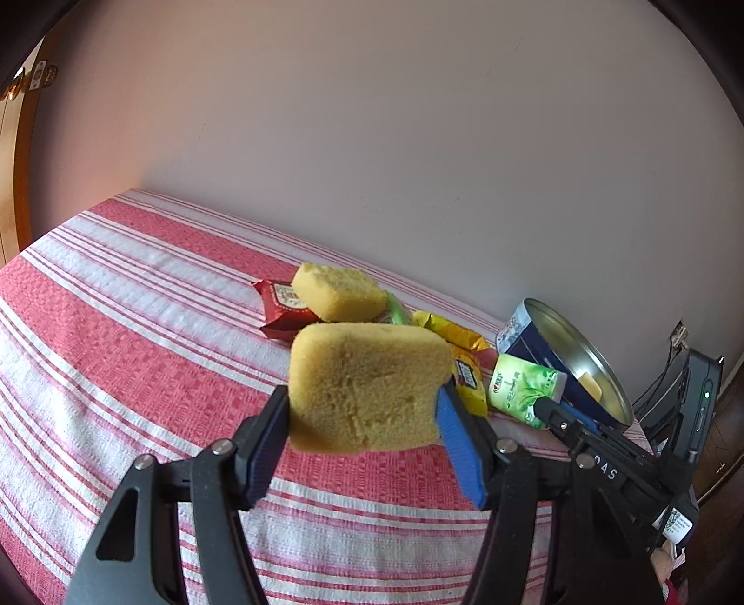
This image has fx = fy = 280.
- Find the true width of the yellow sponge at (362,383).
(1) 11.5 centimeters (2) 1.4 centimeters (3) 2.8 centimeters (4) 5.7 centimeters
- (4)
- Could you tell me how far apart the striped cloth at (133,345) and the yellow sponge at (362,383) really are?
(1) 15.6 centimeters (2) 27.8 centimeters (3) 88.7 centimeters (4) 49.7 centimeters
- (1)
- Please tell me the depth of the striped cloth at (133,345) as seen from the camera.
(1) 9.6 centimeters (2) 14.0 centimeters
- (2)
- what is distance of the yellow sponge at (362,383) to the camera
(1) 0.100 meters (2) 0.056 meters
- (1)
